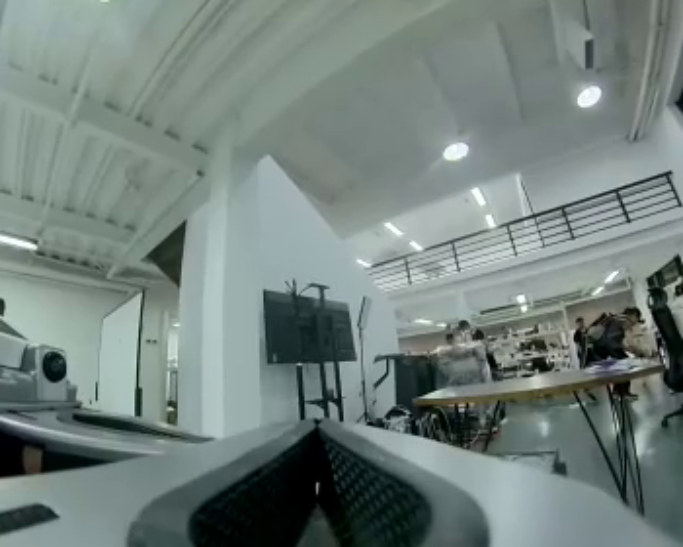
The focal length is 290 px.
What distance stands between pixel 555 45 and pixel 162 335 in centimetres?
812.5

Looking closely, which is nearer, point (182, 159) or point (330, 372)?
point (182, 159)

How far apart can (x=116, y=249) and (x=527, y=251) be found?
7.13m

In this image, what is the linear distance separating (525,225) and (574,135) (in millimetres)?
2329

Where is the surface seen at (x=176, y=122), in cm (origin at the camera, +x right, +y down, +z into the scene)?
(-113.0, -106.0, 174.1)

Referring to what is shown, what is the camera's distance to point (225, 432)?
4.091 ft

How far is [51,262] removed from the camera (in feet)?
9.82

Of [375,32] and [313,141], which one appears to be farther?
[313,141]

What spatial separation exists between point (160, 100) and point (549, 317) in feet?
23.83

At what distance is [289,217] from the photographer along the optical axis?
3.43m

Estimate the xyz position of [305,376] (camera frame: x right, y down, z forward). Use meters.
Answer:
(-0.344, 0.995, 2.747)

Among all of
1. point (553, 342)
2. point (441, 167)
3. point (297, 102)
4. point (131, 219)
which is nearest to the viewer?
point (297, 102)

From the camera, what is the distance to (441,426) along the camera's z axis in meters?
2.64

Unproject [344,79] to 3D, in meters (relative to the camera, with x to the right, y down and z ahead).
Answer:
(0.026, -1.027, 1.401)

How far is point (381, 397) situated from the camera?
11.853 ft

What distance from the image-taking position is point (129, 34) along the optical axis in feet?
3.55

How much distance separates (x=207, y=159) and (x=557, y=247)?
6059 mm

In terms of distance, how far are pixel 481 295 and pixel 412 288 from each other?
5.012ft

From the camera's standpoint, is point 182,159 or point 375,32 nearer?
point 375,32

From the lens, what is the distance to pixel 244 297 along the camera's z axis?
1556mm

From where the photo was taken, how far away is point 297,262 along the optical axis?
330.6 centimetres

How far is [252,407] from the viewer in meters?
1.40

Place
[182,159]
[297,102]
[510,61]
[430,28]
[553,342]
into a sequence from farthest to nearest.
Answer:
[553,342], [510,61], [182,159], [297,102], [430,28]
